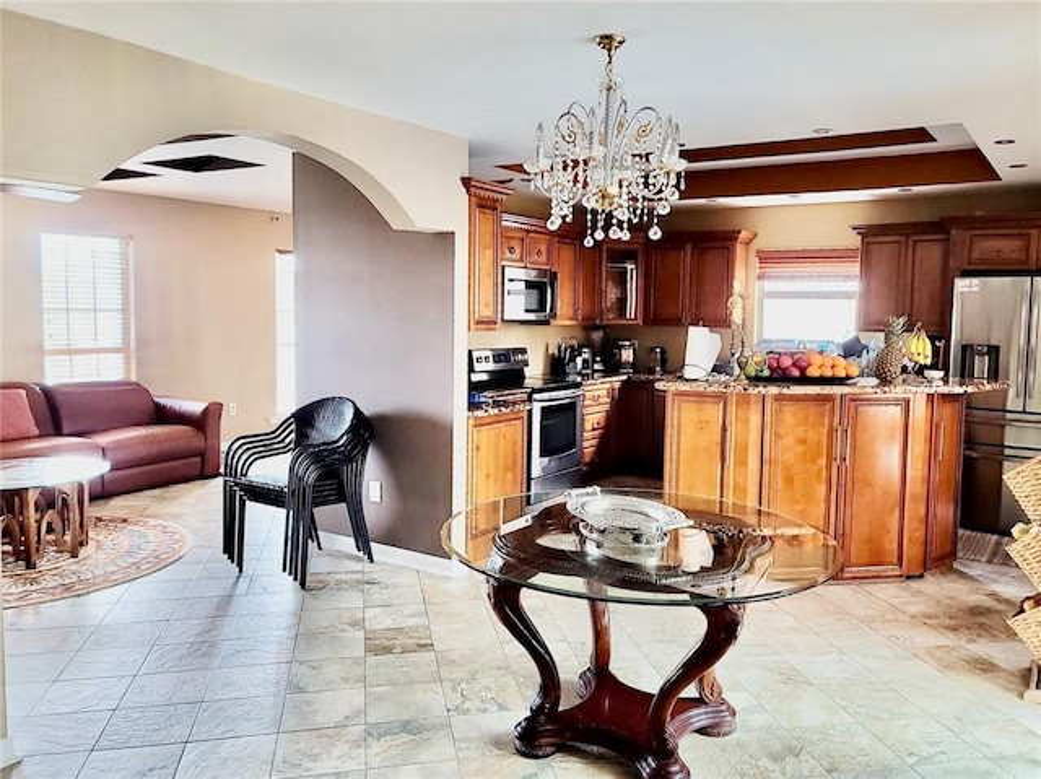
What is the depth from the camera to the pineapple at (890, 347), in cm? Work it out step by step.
Opposite edges: (903, 315), (882, 385)
Real span across the line of sight ≈ 43.0 cm
Span in the image = √((903 − 882)² + (385 − 315)²) = 73 px
Focal length ≈ 810 px
Depth = focal length × real span / span in the image = 810 × 43.0 / 73 = 477.1 cm
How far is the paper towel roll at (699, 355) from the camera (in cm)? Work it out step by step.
Opposite edges: (701, 325), (701, 379)
Real span across the line of sight ≈ 40.5 cm
Span in the image = 379 − 325 = 54 px
Depth = focal length × real span / span in the image = 810 × 40.5 / 54 = 607.5 cm
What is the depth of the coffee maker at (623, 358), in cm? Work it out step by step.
Opposite edges: (624, 338), (624, 373)
Real span across the line of sight ≈ 33.4 cm
Span in the image = 373 − 338 = 35 px
Depth = focal length × real span / span in the image = 810 × 33.4 / 35 = 773.0 cm
